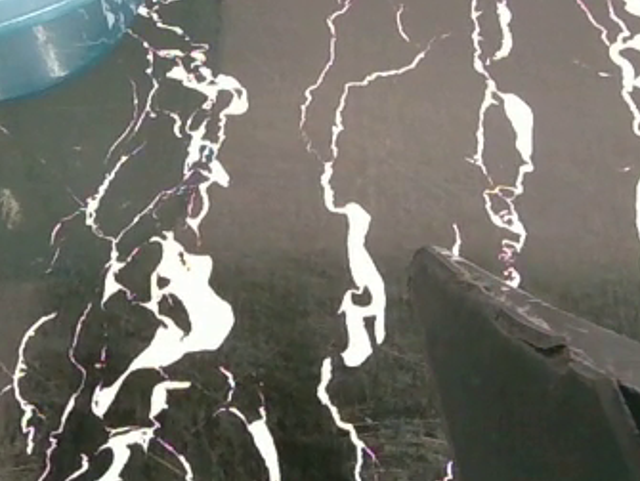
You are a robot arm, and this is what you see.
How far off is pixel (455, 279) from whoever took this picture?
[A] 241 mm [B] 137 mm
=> [B]
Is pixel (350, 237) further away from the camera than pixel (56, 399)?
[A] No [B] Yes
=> [B]
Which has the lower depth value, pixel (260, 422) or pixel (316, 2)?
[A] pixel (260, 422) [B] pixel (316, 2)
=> [A]
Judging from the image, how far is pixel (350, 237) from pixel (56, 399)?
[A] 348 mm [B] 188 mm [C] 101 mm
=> [C]
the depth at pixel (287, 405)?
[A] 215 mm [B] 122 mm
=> [A]
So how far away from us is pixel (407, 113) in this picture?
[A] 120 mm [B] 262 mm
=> [B]
